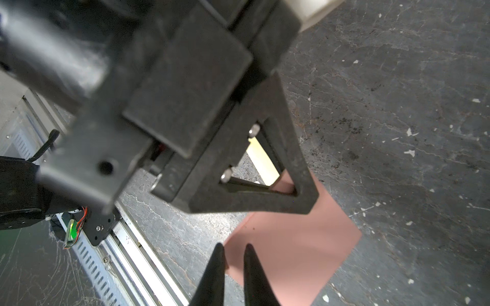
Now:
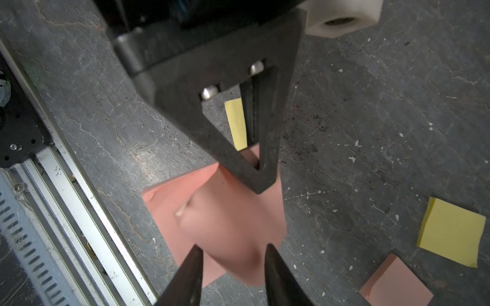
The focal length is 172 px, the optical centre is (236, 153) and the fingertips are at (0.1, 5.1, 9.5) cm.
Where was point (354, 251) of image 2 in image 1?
[462, 275]
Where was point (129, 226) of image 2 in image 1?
[187, 280]
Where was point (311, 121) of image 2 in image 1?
[339, 127]
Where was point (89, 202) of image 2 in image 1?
[153, 263]
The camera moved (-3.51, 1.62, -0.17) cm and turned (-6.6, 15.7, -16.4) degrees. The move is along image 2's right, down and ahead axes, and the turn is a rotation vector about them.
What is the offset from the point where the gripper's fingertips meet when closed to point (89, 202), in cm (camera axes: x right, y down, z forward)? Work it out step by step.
Match in image 1: (153, 263)
Lens distortion: small, but non-square pixels can throw off triangulation
Depth by eye ≈ 24.8 cm
Right of the camera ≈ -21.2 cm
Down from the camera ≈ 6.7 cm
Offset = (right, down, depth) - fingertips = (-21.2, 6.7, 24.8) - (0.1, 5.1, 9.5) = (-21.3, 1.6, 15.3) cm
Between the fingers? no
